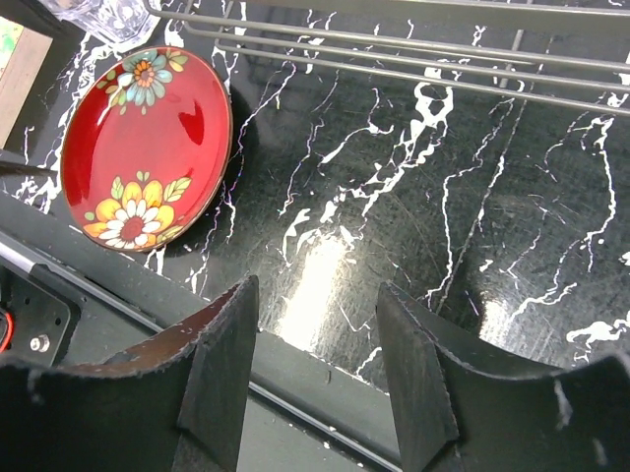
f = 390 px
Query: Estimate the distance between the camera and the surface at (563, 190). Report lengths in millimeters. A rough figure will do.
Result: 209 mm.
Query: How far does the surface at (608, 91) sit from the red floral bowl @ (144, 147) (millimeters)? A rough figure will do.
Result: 308 mm.
Query: How do the surface at (608, 91) and the dish rack @ (395, 49) compare, which is closer to the camera?
Result: The surface at (608, 91).
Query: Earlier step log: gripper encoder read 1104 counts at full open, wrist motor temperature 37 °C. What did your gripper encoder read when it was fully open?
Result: It read 1104 counts.
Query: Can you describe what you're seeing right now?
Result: A red dish with painted flowers sits on a black marble-patterned surface with white veins, with metal bars along the top and my dark gripper fingers at the bottom.
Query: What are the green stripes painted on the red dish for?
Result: Those are flowers and leaves, not stripes.
